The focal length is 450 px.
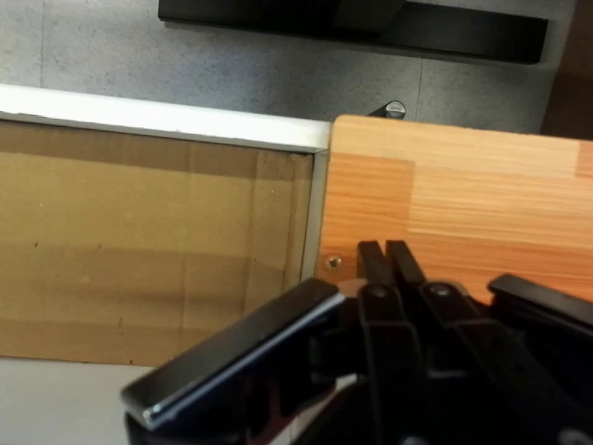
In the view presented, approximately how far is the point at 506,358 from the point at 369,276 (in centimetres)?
5.7

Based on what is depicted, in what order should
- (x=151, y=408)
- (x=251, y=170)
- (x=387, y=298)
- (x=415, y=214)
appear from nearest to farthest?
(x=151, y=408), (x=387, y=298), (x=415, y=214), (x=251, y=170)

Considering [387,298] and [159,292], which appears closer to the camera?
[387,298]

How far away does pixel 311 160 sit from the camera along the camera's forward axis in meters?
0.269

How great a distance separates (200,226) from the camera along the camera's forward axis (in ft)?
0.938

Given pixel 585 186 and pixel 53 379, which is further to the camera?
pixel 53 379

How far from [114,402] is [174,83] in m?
0.617

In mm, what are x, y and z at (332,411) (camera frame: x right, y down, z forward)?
(7, 39, 93)

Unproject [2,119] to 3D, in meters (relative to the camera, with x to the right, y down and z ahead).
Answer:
(-0.170, -0.060, 0.269)

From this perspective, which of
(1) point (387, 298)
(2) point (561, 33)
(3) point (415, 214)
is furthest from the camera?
(2) point (561, 33)

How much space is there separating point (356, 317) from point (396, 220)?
0.080m

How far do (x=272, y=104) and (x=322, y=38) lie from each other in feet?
0.442

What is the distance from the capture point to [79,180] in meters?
0.279

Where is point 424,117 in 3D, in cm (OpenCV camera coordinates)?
(22.2, -18.3, 78.2)

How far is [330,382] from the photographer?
12.4 cm

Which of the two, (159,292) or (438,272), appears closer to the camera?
(438,272)

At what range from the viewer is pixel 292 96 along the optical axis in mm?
776

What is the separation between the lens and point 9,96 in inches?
8.67

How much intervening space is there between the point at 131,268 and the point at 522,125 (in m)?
0.728

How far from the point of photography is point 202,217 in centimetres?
28.5

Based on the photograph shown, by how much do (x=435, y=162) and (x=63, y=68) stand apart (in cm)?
75.4

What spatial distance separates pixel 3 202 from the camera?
0.281 metres

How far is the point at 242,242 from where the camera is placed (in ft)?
0.948
